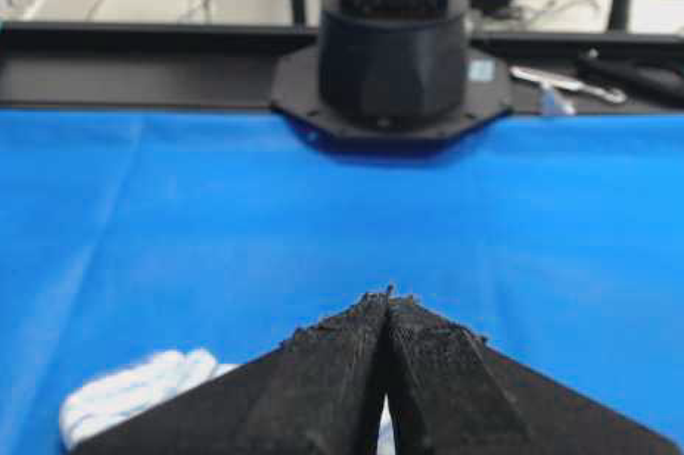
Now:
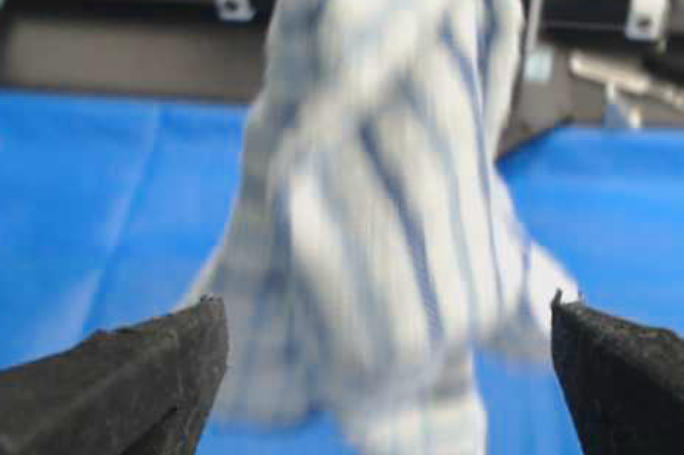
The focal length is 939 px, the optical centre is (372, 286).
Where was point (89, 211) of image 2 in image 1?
[81, 200]
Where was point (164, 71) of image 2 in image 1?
[144, 90]
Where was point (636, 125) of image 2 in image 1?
[570, 112]
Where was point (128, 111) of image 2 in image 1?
[114, 121]
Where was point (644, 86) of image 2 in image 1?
[578, 85]
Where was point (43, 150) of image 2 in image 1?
[38, 155]
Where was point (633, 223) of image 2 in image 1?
[568, 190]
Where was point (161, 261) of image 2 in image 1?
[148, 235]
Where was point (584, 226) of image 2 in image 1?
[525, 194]
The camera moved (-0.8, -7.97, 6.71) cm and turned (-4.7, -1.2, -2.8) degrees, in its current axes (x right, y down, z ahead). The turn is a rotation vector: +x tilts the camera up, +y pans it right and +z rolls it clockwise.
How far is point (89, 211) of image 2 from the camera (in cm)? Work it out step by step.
Same point in image 1: (81, 200)
Lens distortion: small
Without the rotation = (81, 200) rotated by (4.7, 1.2, 2.8) degrees = (106, 109)
Disparity in y = 109 - 211 = -102 px
Pixels from centre = 109 - 286 = -177 px
Depth = (focal length × move down - pixels from centre × move ahead) / disparity = (939 × (-7.97) - (-177) × 6.71) / (-102) = (-7483.83 - (-1187.67)) / (-102) = -6296.16 / (-102) = 61.7 cm
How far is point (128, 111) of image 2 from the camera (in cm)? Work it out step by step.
Same point in image 1: (114, 121)
Lens distortion: small
Without the rotation = (114, 121) rotated by (4.7, 1.2, 2.8) degrees = (141, 29)
Disparity in y = 29 - 111 = -82 px
Pixels from centre = 29 - 286 = -257 px
Depth = (focal length × move down - pixels from centre × move ahead) / disparity = (939 × (-7.97) - (-257) × 6.71) / (-82) = (-7483.83 - (-1724.47)) / (-82) = -5759.36 / (-82) = 70.2 cm
